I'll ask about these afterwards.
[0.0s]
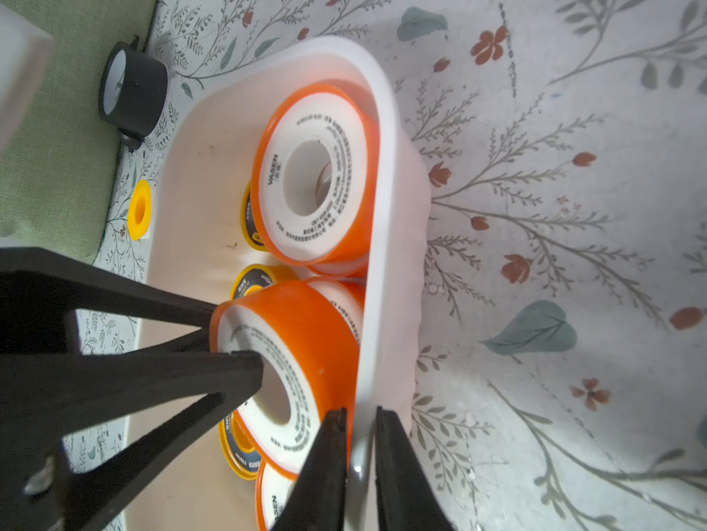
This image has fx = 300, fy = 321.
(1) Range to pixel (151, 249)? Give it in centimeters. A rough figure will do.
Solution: 18
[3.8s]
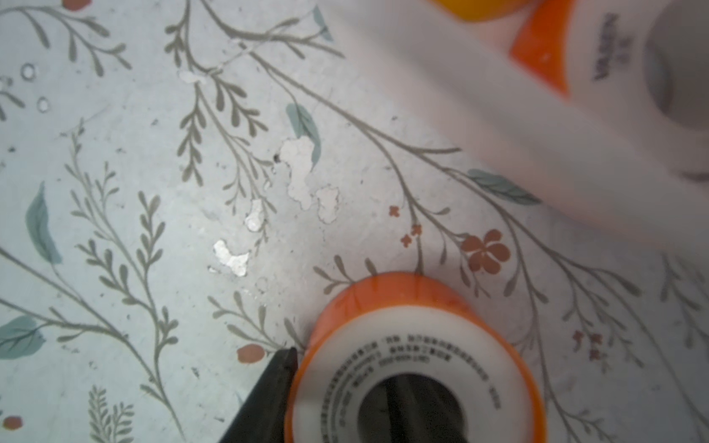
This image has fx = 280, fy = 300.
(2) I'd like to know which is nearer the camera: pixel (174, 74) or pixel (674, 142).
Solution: pixel (674, 142)
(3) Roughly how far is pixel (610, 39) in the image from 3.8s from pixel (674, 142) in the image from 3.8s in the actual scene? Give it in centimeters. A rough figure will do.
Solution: 3
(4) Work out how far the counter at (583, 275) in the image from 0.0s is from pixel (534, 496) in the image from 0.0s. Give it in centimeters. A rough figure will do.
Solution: 8
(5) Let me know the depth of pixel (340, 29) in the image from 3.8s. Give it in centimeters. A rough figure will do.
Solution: 9
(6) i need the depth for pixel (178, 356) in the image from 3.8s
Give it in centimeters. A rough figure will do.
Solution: 11
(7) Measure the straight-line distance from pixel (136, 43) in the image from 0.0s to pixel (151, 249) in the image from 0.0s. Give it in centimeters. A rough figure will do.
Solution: 31
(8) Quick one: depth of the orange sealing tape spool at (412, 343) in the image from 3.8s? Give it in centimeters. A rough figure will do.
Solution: 8
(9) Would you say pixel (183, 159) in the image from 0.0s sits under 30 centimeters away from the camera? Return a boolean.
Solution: True
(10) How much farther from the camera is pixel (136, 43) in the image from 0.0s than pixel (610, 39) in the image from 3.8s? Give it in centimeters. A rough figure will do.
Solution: 28
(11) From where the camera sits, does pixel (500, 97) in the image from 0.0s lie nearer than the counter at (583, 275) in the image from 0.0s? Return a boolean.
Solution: False
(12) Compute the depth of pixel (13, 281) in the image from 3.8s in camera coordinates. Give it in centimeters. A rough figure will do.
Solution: 10
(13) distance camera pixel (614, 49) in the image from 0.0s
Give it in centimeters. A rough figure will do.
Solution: 11
